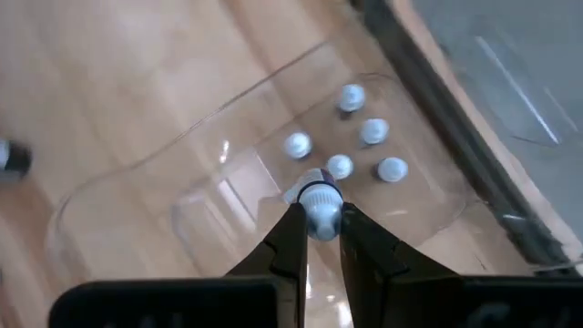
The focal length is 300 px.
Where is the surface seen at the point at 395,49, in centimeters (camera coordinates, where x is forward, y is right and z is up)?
(24.5, 8.3, 9.6)

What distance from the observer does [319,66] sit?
0.257 meters

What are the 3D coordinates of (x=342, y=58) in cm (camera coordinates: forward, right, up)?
(25.6, 4.0, 9.2)

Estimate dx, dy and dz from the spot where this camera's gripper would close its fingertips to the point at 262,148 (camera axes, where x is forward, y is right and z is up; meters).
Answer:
(0.146, -0.040, 0.032)

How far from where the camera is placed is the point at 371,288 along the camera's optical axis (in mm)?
68

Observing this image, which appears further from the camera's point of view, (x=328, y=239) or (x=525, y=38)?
(x=525, y=38)

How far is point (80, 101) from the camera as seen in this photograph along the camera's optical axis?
0.869 ft

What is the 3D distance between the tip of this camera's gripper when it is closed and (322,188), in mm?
10

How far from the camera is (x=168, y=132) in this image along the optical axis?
0.260 meters

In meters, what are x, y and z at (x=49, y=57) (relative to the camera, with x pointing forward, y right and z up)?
(0.268, -0.227, 0.098)

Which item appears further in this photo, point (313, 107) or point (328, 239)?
point (313, 107)

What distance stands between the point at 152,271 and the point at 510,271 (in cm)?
29.9

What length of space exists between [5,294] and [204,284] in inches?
13.49

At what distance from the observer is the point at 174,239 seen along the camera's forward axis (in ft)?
0.830

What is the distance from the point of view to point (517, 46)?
250 mm

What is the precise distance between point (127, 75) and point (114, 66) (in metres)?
0.015

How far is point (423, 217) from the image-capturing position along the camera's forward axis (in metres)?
0.245

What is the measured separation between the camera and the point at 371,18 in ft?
0.822

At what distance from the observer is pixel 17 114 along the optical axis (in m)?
0.266

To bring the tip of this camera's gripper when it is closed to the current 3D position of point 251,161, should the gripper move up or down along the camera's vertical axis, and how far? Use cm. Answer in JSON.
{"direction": "up", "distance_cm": 2.1}

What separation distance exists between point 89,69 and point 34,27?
0.068 metres

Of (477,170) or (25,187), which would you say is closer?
(477,170)

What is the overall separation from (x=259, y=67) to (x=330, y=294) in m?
0.203

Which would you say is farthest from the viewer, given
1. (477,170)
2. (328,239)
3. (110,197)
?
(110,197)

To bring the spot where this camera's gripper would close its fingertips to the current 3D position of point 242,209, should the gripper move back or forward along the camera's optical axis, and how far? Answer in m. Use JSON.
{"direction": "forward", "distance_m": 0.143}

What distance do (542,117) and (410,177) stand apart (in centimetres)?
12.2

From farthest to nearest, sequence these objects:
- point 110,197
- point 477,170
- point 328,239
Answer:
point 110,197 → point 477,170 → point 328,239
